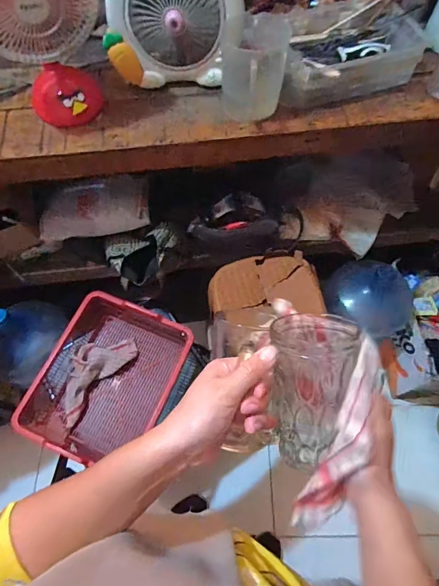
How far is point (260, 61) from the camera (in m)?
0.680
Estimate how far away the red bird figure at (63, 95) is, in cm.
77.3
